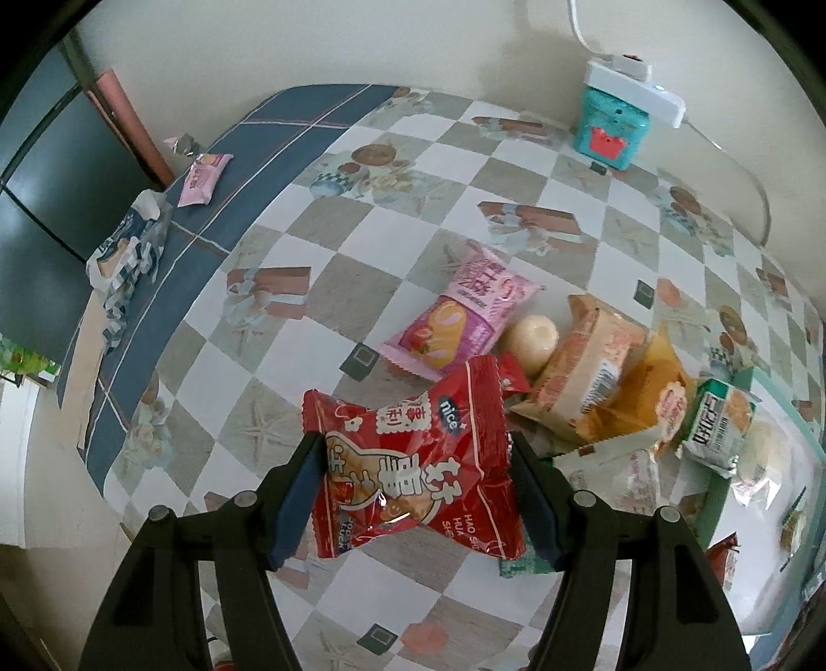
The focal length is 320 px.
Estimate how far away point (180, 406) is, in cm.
22.2
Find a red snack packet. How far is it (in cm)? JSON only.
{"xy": [428, 457], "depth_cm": 9.6}
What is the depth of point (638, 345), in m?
0.177
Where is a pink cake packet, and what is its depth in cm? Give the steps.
Pixel: (465, 320)
Endpoints: (436, 300), (492, 347)
Size in the image = √((492 - 436)² + (347 - 300)²) = 73 px
Physical size ≈ 4.4 cm
Depth = focal length × physical size / size in the image = 320 × 4.4 / 73 = 19.3 cm
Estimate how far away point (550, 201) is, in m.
0.258
